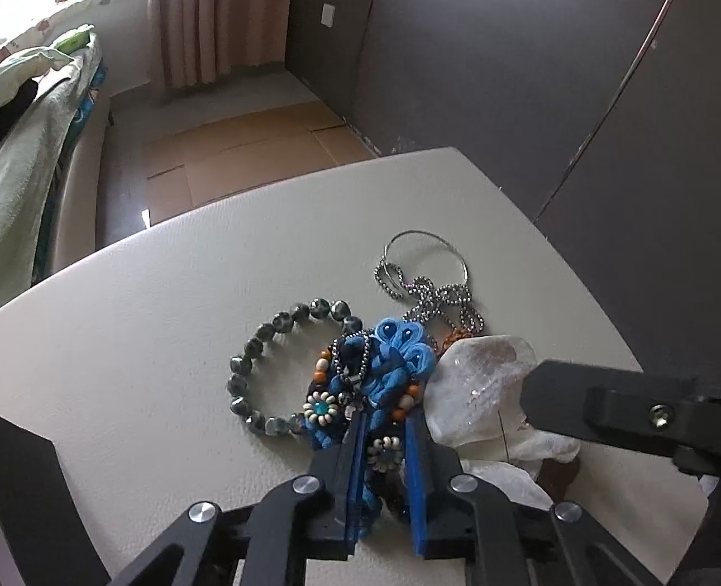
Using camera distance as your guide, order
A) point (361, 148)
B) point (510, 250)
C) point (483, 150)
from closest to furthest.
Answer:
point (510, 250), point (483, 150), point (361, 148)

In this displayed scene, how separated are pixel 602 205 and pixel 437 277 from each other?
18.33 inches

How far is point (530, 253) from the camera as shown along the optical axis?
0.210 m

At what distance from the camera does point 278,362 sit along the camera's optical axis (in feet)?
0.494

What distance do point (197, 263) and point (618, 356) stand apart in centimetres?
26.1

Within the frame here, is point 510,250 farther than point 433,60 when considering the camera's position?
No

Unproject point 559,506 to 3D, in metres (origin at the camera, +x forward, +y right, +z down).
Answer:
(0.058, 0.045, 0.048)

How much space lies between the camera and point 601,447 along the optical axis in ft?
0.454

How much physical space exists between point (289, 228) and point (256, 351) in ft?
0.262

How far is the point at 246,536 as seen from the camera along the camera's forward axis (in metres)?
0.061

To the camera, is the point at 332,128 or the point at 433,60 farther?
the point at 332,128

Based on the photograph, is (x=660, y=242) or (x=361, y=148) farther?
(x=361, y=148)

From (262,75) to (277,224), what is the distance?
1.545 m

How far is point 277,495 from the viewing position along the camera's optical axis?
2.68 inches

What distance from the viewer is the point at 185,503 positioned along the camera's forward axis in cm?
10.9

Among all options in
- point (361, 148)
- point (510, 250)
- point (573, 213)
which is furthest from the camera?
point (361, 148)

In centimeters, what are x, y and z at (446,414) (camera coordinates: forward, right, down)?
(10.9, 2.9, 4.1)

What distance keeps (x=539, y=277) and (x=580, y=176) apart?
1.387ft

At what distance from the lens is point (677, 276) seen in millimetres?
361

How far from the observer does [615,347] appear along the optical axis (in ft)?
0.578

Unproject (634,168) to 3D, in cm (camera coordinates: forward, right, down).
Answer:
(37.8, 41.1, -20.8)

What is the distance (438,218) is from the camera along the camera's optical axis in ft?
0.709

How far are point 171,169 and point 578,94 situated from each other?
3.405 feet
